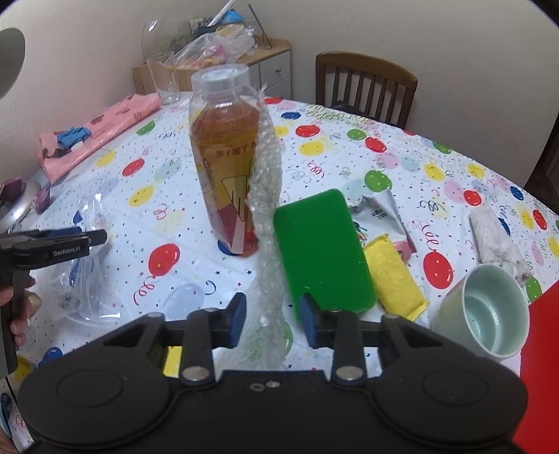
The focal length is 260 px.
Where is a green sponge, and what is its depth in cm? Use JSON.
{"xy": [323, 257], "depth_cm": 21.2}
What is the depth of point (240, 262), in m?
0.28
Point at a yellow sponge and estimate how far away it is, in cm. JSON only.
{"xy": [400, 297], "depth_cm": 21.8}
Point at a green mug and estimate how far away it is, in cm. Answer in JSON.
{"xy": [484, 314], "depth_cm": 19.1}
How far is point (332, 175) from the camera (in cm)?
36.3
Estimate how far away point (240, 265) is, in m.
0.27
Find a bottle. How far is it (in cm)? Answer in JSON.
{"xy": [224, 103], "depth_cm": 16.8}
